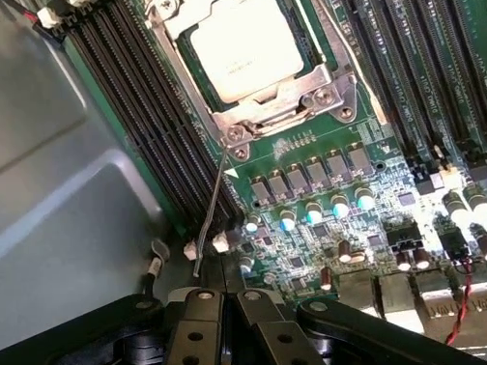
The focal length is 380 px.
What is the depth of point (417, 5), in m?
0.150
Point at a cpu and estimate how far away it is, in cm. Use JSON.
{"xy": [247, 47], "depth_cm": 17.2}
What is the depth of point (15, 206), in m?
0.156
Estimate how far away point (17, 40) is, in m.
0.187
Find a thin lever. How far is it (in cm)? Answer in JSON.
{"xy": [211, 210], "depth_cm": 21.3}
